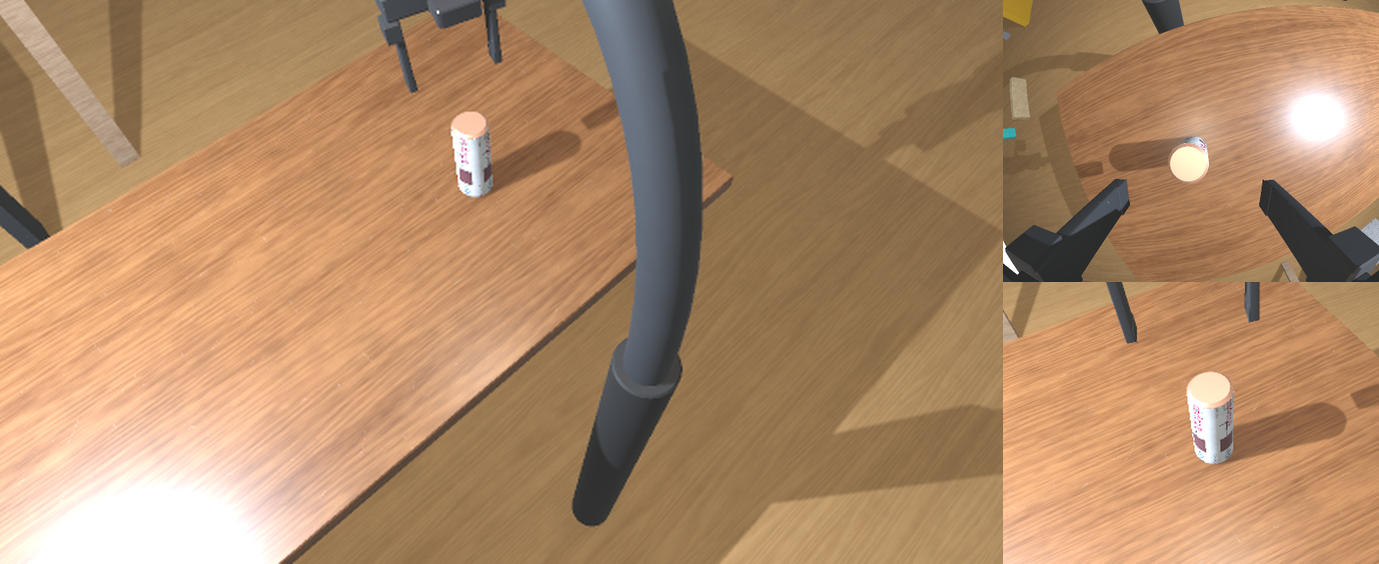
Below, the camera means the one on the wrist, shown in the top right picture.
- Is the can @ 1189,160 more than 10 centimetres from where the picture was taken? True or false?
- True.
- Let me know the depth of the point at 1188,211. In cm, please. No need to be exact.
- 36 centimetres.
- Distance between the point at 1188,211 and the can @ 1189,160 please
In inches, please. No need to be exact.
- 8 inches.
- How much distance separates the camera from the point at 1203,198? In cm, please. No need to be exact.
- 36 centimetres.
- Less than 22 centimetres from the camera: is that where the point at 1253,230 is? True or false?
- False.
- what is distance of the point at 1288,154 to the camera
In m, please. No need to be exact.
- 0.34 metres.
